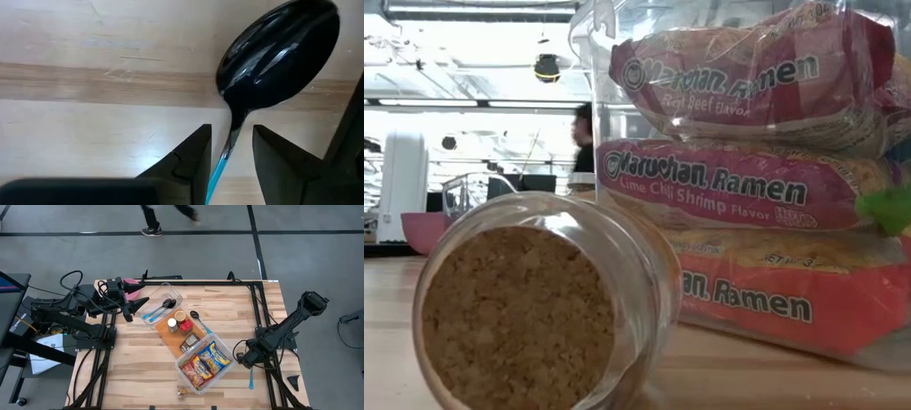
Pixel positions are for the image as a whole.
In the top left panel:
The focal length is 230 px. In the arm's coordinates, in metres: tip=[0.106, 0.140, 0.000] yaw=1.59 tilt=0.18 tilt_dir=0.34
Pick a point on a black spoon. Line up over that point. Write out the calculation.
Black spoon: pixel (280, 49)
Going straight down, the gripper lands at: (230, 120)
Offset right in the image ≈ 0.015 m
Offset up in the image ≈ 0.043 m
Image right, in the arm's axes = (cos(yaw), sin(yaw)) = (cos(1.59), sin(1.59)) = (-0.019, 1.000)
Image up, in the arm's axes = (-sin(yaw), cos(yaw)) = (-1.000, -0.019)
Move = offset right × image right + offset up × image up = 0.015 × (-0.019, 1.000) + 0.043 × (-1.000, -0.019) = (-0.043, 0.014) m
Goal = tip + move = (0.106, 0.140) + (-0.043, 0.014) = (0.063, 0.154) m
Length of the move = √((-0.043)² + 0.014²) = 0.045 m
Already lined up (within 0.02 m)? 0.045 ≥ 0.02, so no
